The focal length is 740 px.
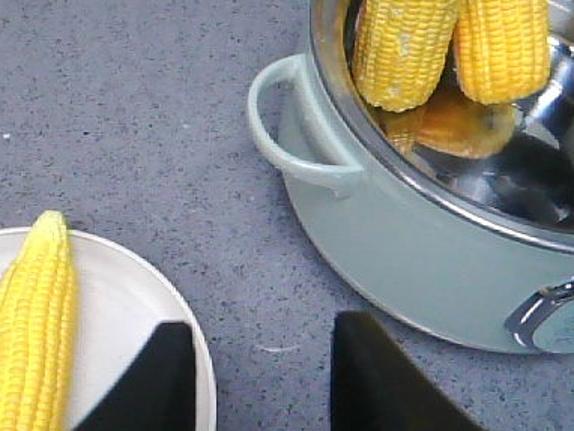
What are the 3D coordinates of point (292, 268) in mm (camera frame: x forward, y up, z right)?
(433, -31, 3)

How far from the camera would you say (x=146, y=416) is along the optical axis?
0.281ft

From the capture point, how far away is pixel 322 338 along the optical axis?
1.358 feet

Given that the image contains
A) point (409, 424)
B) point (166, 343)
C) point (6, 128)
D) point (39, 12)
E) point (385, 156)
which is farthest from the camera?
point (39, 12)

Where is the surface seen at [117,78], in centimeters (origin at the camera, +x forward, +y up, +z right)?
(48.9, 9.1, -11.4)

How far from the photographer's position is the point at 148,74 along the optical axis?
0.49 meters

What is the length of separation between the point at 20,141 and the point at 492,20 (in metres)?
0.29

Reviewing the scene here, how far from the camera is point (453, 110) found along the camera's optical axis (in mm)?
447

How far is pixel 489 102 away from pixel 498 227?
0.509ft

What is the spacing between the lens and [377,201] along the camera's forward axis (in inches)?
13.28

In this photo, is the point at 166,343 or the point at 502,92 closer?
the point at 166,343

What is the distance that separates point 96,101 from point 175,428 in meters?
0.41

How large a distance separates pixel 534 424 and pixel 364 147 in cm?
18.9

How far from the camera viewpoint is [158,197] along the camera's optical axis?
0.45 metres

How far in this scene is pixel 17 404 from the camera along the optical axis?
0.32 m

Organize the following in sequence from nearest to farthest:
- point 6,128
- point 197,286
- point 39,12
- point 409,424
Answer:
point 409,424, point 197,286, point 6,128, point 39,12

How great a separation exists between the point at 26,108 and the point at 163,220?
121mm

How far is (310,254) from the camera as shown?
439mm

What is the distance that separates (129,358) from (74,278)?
0.05 m

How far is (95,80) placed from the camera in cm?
48.6

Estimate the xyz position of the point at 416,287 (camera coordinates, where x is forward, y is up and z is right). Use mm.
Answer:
(364, -35, 63)

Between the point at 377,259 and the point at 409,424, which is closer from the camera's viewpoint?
the point at 409,424
